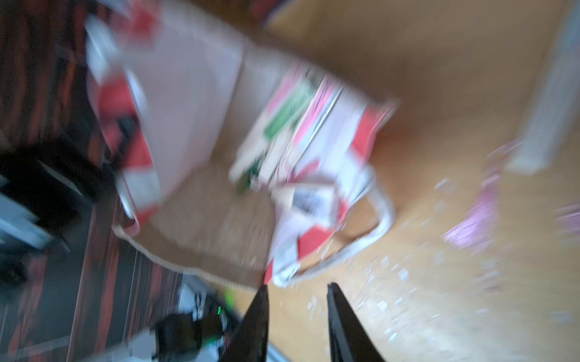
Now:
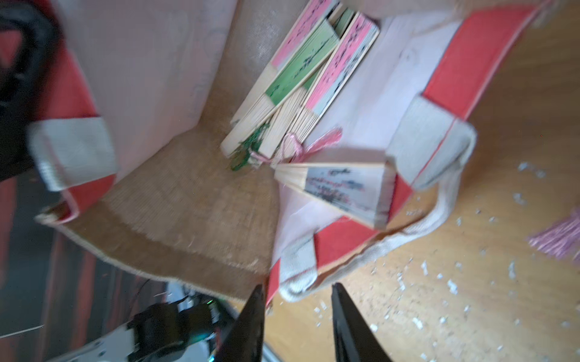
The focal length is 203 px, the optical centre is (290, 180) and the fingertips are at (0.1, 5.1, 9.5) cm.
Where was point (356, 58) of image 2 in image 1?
[324, 112]
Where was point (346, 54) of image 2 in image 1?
[318, 108]
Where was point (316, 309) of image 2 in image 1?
[308, 305]
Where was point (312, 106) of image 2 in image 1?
[297, 143]
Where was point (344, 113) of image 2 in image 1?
[320, 148]
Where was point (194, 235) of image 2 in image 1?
[209, 241]
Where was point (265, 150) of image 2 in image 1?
[264, 176]
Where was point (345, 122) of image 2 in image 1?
[321, 154]
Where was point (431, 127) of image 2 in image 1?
[354, 165]
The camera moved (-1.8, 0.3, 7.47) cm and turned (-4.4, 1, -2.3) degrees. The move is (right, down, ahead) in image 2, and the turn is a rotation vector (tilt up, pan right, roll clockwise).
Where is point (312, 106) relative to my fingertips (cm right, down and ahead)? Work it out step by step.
In image 1: (297, 143)
Lens distortion: small, but non-square pixels can throw off triangulation
Depth ≈ 26.0 cm
Right of the camera ≈ 2.8 cm
Down from the camera ≈ -8.8 cm
From the fingertips = (right, down, depth) - fingertips = (2.8, -8.8, 26.0) - (0.1, 5.1, 9.5) = (2.7, -13.9, 16.5) cm
Between the fingers? no
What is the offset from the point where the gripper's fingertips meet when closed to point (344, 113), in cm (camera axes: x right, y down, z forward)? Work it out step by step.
In image 1: (320, 148)
Lens distortion: small
Corrected for the turn = (320, 148) rotated by (4.4, -1, 2.3) degrees = (318, 133)
Disparity in x = 318 - 344 = -26 px
Pixels from centre = 318 - 290 = 28 px
Depth = (focal length × move right - pixels from centre × move ahead) / disparity = (203 × (-1.8) - 28 × 7.47) / (-26) = (-365.4 - 209.16) / (-26) = -574.56 / (-26) = 22.1 cm
Right of the camera ≈ 5.9 cm
Down from the camera ≈ -6.8 cm
From the fingertips = (right, down, depth) - fingertips = (5.9, -6.8, 22.1) - (0.1, 5.1, 9.5) = (5.8, -11.9, 12.6) cm
Between the fingers? no
